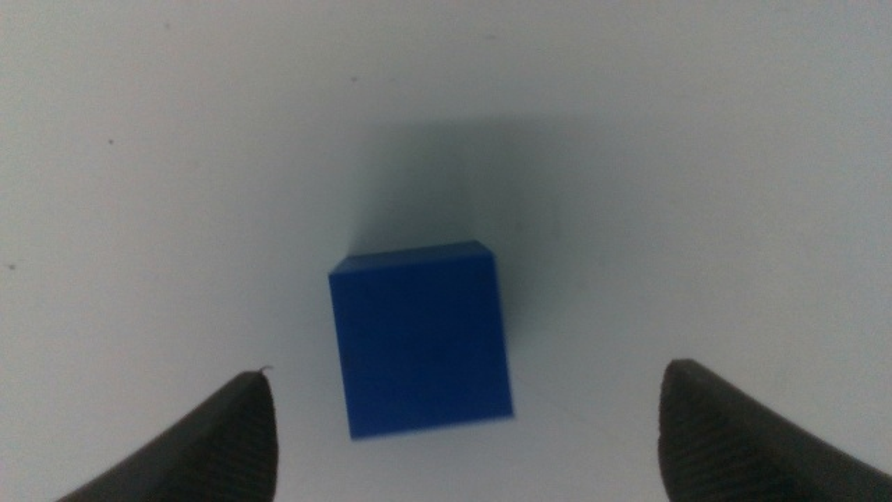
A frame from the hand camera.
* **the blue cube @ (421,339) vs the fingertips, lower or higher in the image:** higher
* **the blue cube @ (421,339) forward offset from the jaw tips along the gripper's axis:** 6.0 centimeters
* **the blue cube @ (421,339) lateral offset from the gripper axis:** left: 1.1 centimeters
